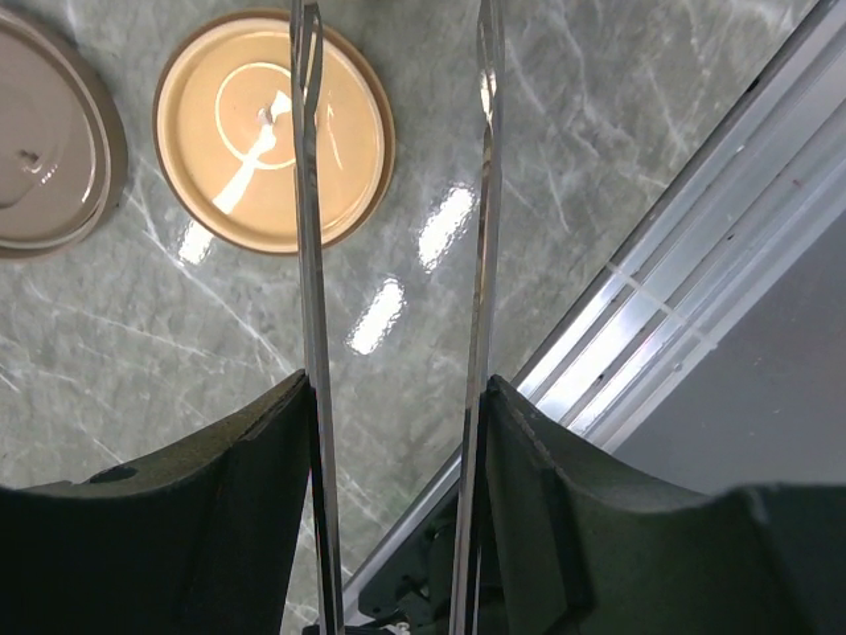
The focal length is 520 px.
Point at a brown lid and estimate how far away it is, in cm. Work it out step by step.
Pixel: (46, 132)
Opposite edges: (64, 40), (64, 248)
Span in the image = 248 - 40 = 208 px
Actual span ~ 9.8 cm
Depth = focal length * actual span / span in the image = 520 * 9.8 / 208 = 24.5 cm
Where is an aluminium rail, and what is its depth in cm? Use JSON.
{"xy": [661, 304], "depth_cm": 31.0}
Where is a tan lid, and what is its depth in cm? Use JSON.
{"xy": [274, 128], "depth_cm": 24.4}
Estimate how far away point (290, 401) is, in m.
0.12
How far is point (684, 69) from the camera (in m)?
0.26
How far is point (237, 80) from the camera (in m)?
0.23
